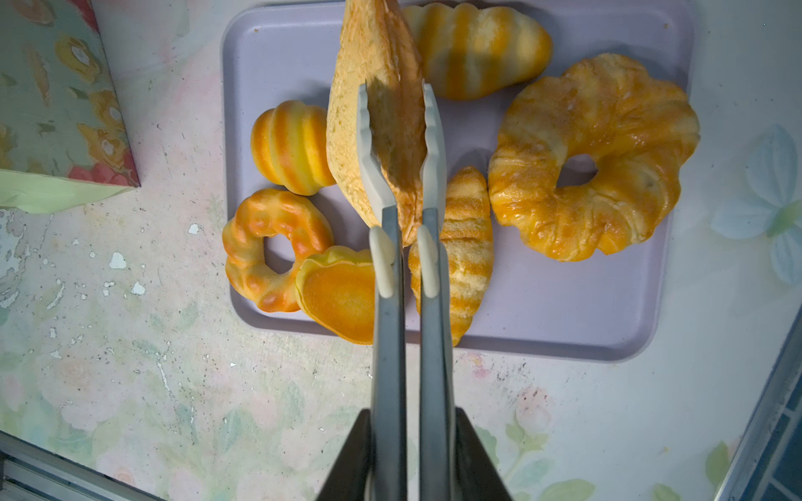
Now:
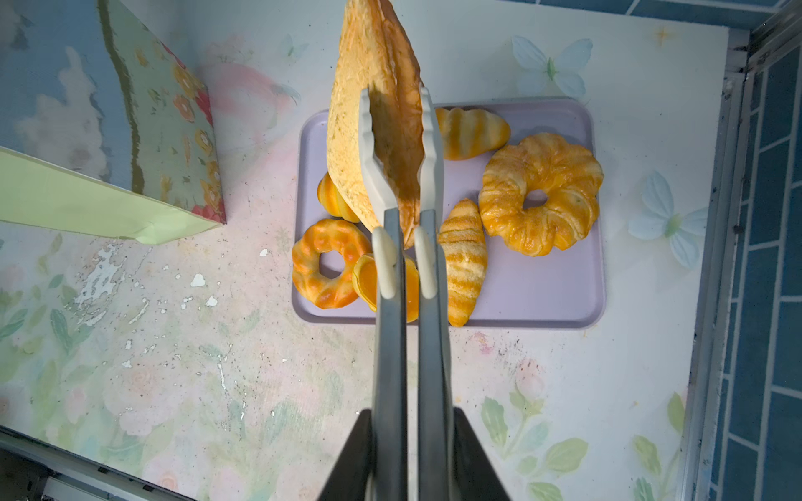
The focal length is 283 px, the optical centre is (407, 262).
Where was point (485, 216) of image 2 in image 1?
[496, 198]
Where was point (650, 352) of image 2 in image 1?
[701, 391]
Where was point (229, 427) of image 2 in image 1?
[179, 430]
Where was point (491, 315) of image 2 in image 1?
[492, 331]
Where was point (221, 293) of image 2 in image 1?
[147, 279]
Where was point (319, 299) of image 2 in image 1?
[263, 302]
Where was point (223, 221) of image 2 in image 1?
[135, 182]
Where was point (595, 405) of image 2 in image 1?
[612, 447]
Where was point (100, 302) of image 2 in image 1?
[8, 281]
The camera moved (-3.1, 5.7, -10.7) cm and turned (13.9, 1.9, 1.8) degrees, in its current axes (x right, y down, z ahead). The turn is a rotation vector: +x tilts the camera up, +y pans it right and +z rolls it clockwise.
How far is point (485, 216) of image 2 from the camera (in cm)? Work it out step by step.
Match in image 1: (496, 198)
Lens distortion: small
With the camera's turn undone = (496, 198) rotated by (-13.9, -1.9, -1.8) degrees = (483, 265)
Disparity in y = 265 - 216 = 49 px
Pixels from centre = 265 - 262 = 3 px
Depth = (focal length × move down - pixels from centre × move ahead) / disparity = (283 × 5.7 - 3 × (-10.7)) / 49 = (1613.1 - (-32.1)) / 49 = 1645.2 / 49 = 33.6 cm
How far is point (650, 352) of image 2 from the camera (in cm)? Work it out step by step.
Match in image 1: (701, 391)
Lens distortion: small
With the camera's turn undone = (701, 391) rotated by (-13.9, -1.9, -1.8) degrees = (730, 468)
Disparity in y = 468 - 352 = 116 px
Pixels from centre = 468 - 262 = 206 px
Depth = (focal length × move down - pixels from centre × move ahead) / disparity = (283 × 5.7 - 206 × (-10.7)) / 116 = (1613.1 - (-2204.2)) / 116 = 3817.3 / 116 = 32.9 cm
